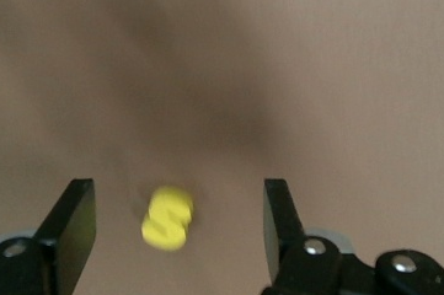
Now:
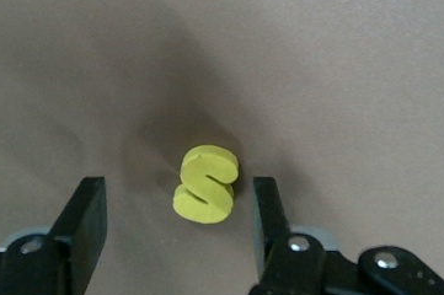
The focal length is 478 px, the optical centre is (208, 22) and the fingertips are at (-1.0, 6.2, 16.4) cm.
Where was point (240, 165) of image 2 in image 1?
[194, 205]
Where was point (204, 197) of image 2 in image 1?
[165, 229]
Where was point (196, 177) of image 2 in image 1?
[160, 212]
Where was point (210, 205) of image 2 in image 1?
[169, 237]
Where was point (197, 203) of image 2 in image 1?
[159, 233]
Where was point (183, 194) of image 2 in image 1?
[149, 225]
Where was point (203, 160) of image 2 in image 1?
[166, 198]
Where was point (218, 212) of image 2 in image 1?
[174, 242]
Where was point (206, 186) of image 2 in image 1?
[167, 220]
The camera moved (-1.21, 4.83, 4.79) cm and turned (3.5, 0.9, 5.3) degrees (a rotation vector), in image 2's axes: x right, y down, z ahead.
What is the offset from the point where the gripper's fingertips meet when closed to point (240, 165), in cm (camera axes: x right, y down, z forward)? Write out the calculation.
Same point in image 1: (194, 205)
Lens distortion: small
Without the rotation = (194, 205) rotated by (-3.5, -0.9, -5.3) degrees = (205, 240)
Shift in y = 240 − 165 = 75 px
Pixels from centre = 240 − 22 = 218 px
Depth = (focal length × move down − pixels from centre × move ahead) / shift = (478 × 4.83 − 218 × 4.79) / 75 = (2308.74 − 1044.22) / 75 = 1264.52 / 75 = 16.9 cm
Right of the camera = (x − centre x) × depth / focal length = (240 − 208) × 16.9 / 478 = 1.1 cm
Down from the camera = (y − centre y) × depth / focal length = (165 − 22) × 16.9 / 478 = 5.1 cm
From the fingertips = (right, down, depth) − fingertips = (1.1, 5.1, 16.9) − (-1.0, 6.2, 16.4) = (2.1, -1.1, 0.5) cm
Between the fingers? maybe
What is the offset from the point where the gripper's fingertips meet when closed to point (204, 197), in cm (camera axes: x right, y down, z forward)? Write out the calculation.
Same point in image 1: (165, 229)
Lens distortion: small
Without the rotation = (165, 229) rotated by (-3.5, -0.9, -5.3) degrees = (177, 268)
Shift in y = 268 − 197 = 71 px
Pixels from centre = 268 − 22 = 246 px
Depth = (focal length × move down − pixels from centre × move ahead) / shift = (478 × 4.83 − 246 × 4.79) / 71 = (2308.74 − 1178.34) / 71 = 1130.4 / 71 = 15.9 cm
Right of the camera = (x − centre x) × depth / focal length = (204 − 208) × 15.9 / 478 = -0.1 cm
Down from the camera = (y − centre y) × depth / focal length = (197 − 22) × 15.9 / 478 = 5.8 cm
From the fingertips = (right, down, depth) − fingertips = (-0.1, 5.8, 15.9) − (-1.0, 6.2, 16.4) = (0.9, -0.4, -0.5) cm
Between the fingers? yes
